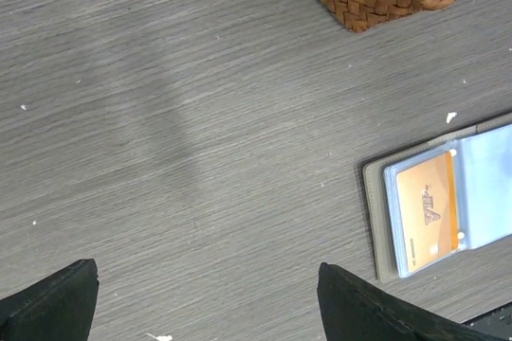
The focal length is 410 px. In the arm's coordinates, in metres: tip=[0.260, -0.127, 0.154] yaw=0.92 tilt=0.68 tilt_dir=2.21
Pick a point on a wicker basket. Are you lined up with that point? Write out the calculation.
Wicker basket: at (362, 8)
Spot straight below the gripper: (162, 199)
Offset right in the image ~ 0.119 m
Offset up in the image ~ 0.119 m
Image right, in the arm's axes = (cos(yaw), sin(yaw)) = (cos(0.92), sin(0.92)) = (0.606, 0.796)
Image up, in the arm's axes = (-sin(yaw), cos(yaw)) = (-0.796, 0.606)
Move = offset right * image right + offset up * image up = 0.119 * (0.606, 0.796) + 0.119 * (-0.796, 0.606) = (-0.023, 0.167) m
Goal = tip + move = (0.260, -0.127) + (-0.023, 0.167) = (0.237, 0.040) m
Distance to move = sqrt((-0.023)**2 + 0.167**2) = 0.169 m
Lined up (within 0.02 m)? 0.169 >= 0.02, so no
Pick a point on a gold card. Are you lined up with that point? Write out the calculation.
Gold card: at (427, 191)
Spot straight below the gripper: (162, 199)
Offset right in the image ~ 0.203 m
Offset up in the image ~ 0.000 m
Image right, in the arm's axes = (cos(yaw), sin(yaw)) = (cos(0.92), sin(0.92)) = (0.606, 0.796)
Image up, in the arm's axes = (-sin(yaw), cos(yaw)) = (-0.796, 0.606)
Move = offset right * image right + offset up * image up = 0.203 * (0.606, 0.796) + 0.000 * (-0.796, 0.606) = (0.123, 0.162) m
Goal = tip + move = (0.260, -0.127) + (0.123, 0.162) = (0.383, 0.035) m
Distance to move = sqrt(0.123**2 + 0.162**2) = 0.203 m
Lined up (within 0.02 m)? 0.203 >= 0.02, so no
